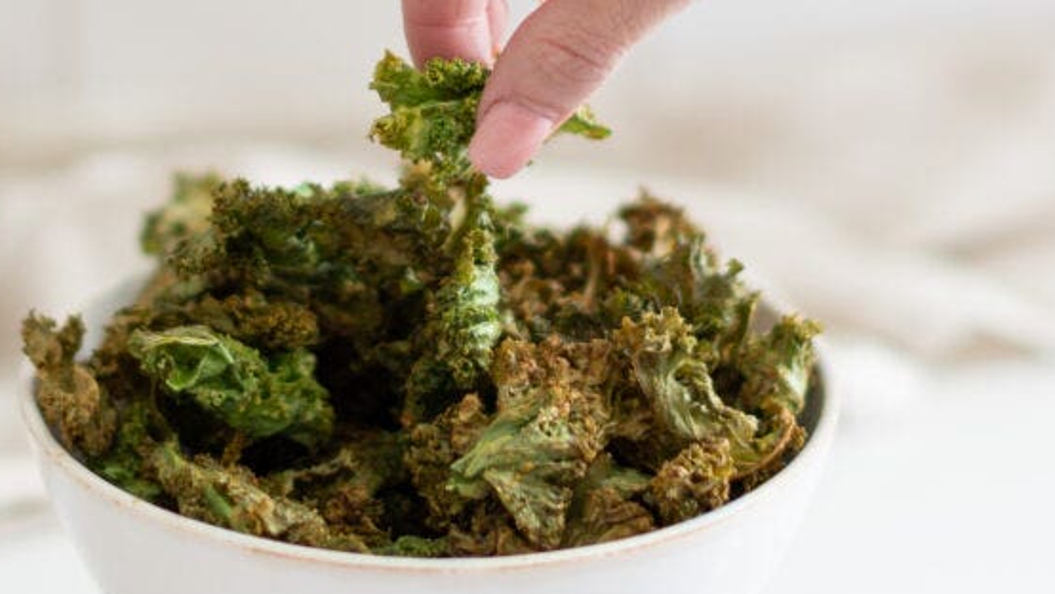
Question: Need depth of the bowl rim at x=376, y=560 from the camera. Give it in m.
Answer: About 0.604 meters

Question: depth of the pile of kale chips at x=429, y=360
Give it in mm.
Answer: About 659 millimeters

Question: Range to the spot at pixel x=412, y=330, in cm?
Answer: About 68.0 centimeters

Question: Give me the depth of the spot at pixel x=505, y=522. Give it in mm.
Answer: About 628 millimeters

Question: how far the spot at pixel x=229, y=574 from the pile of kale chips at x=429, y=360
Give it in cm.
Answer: About 6.7 centimeters

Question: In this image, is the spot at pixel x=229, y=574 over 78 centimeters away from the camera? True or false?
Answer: False

